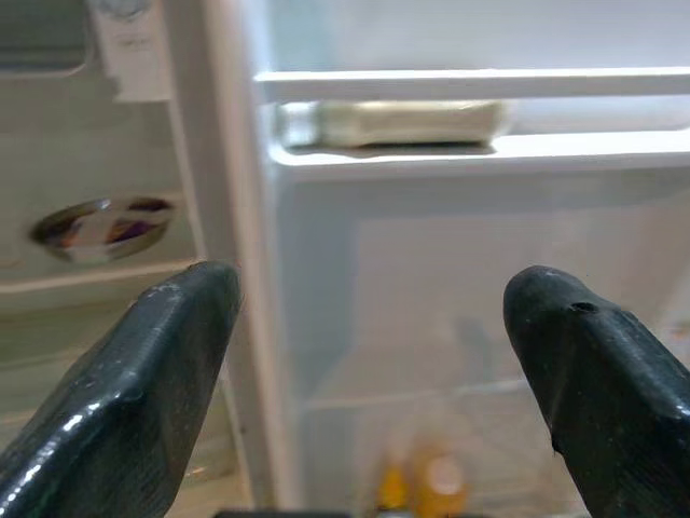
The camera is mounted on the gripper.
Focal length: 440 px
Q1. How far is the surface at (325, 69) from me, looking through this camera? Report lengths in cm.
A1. 29.1 centimetres.

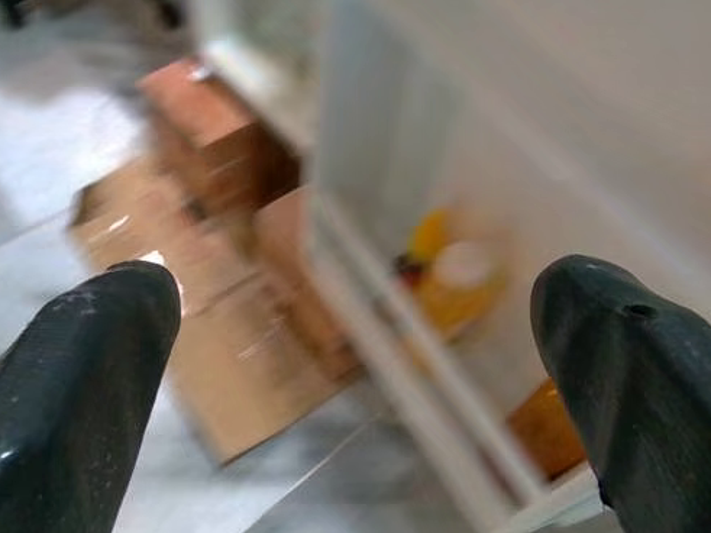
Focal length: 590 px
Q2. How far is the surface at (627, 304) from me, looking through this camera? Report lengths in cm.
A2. 7.9 centimetres.

